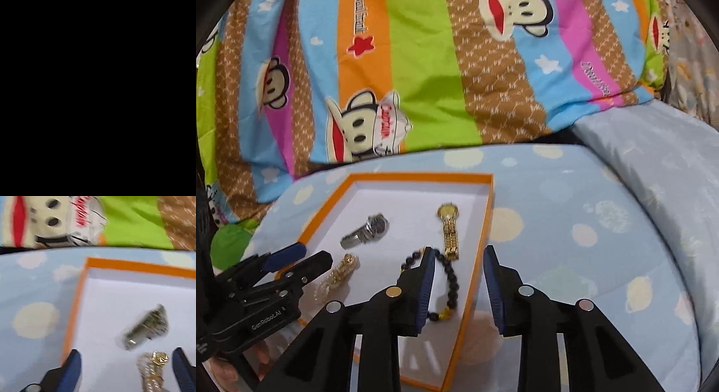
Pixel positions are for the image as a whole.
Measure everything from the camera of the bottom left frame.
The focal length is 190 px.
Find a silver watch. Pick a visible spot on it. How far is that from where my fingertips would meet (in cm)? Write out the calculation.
Where the fingertips would meet: pixel (125, 351), depth ≈ 13.1 cm
Silver watch: pixel (146, 330), depth ≈ 17.6 cm
Ahead = object depth - fingertip depth = 17.6 - 13.1 = 4.5 cm
Right of the fingertips ≈ 2.0 cm
Down from the fingertips ≈ -0.8 cm
Total distance = √(ahead² + right² + down²) = √(4.5² + 2.0² + (-0.8)²) = 5.0 cm
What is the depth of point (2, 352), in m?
0.140
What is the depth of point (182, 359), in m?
0.098
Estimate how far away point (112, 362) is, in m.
0.154
